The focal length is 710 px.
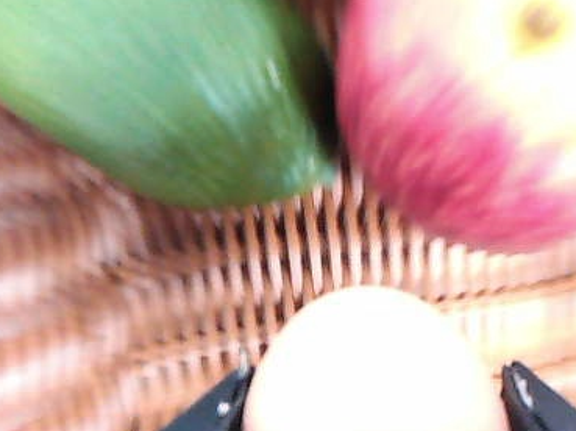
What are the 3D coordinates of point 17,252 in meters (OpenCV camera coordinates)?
(-0.059, 0.008, 0.166)

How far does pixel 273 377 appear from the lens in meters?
0.106

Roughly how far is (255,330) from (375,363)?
91mm

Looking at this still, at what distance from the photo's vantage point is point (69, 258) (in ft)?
0.584

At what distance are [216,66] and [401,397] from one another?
0.229 feet

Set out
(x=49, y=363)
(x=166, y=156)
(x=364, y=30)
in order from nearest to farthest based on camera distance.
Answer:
1. (x=364, y=30)
2. (x=166, y=156)
3. (x=49, y=363)

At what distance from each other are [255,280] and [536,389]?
9.1 centimetres

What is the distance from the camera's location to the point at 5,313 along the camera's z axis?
16.2 centimetres

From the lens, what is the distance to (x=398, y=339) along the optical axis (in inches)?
4.00

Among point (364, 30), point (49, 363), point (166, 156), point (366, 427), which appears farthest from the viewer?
point (49, 363)

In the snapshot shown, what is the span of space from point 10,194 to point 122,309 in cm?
4.0

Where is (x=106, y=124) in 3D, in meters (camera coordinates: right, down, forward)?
(-0.033, -0.017, 0.137)

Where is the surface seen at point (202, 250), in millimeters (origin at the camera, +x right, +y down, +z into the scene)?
(-22, 9, 188)

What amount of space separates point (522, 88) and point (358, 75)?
0.028 metres

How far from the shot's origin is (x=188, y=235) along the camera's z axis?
0.186 metres

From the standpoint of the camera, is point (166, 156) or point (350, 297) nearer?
point (350, 297)

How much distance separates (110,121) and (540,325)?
4.67 inches

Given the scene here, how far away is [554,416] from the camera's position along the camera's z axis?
3.89 inches

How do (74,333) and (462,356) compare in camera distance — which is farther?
(74,333)

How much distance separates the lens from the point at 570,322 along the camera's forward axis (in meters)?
0.181

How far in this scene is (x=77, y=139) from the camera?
141 millimetres

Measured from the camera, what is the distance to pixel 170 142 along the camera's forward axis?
5.43 inches
